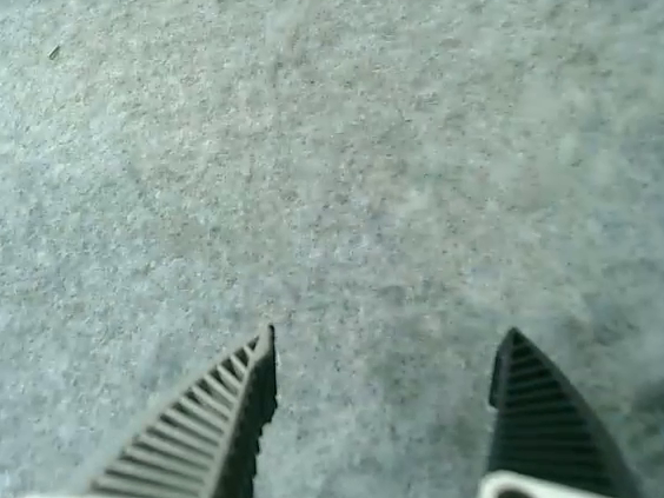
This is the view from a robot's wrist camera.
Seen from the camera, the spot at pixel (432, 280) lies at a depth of 18cm.
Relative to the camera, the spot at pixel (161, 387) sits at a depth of 20cm.
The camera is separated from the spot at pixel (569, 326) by 16cm.
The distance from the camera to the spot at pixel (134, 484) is 8cm.
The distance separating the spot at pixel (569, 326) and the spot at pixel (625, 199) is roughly 5cm.
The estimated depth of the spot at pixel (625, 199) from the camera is 17cm.
